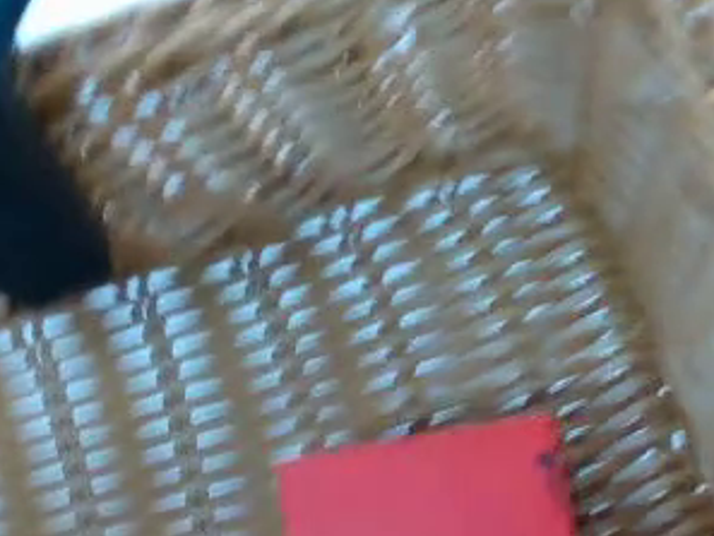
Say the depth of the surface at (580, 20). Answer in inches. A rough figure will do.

That's 14 in.

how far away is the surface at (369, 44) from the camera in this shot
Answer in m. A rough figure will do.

Roughly 0.36 m.

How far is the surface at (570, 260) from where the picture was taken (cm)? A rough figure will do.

Estimated at 43 cm.

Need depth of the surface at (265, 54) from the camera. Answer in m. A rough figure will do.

Estimated at 0.35 m.

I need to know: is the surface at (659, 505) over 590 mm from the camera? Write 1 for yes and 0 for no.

0

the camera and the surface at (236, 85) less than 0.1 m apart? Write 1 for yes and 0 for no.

0

